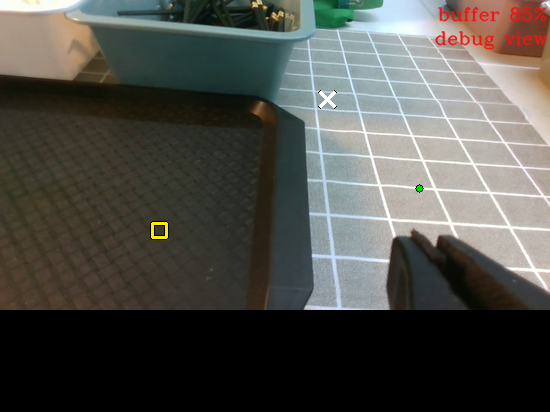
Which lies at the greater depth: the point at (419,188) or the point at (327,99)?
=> point at (327,99)
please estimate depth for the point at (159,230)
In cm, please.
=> 28.0
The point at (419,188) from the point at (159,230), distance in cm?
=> 21.8
